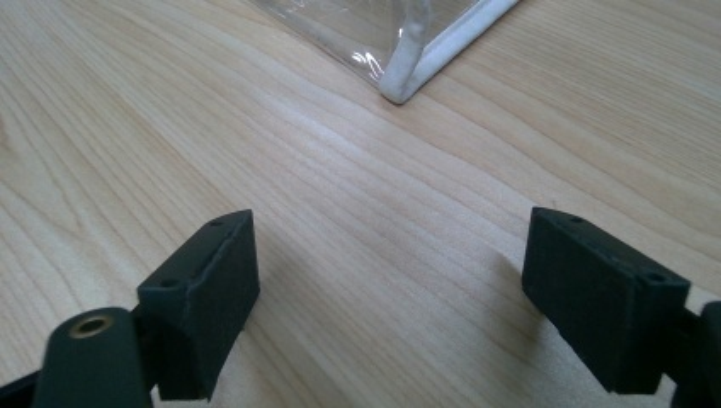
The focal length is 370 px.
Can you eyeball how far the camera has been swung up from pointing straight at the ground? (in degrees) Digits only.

29

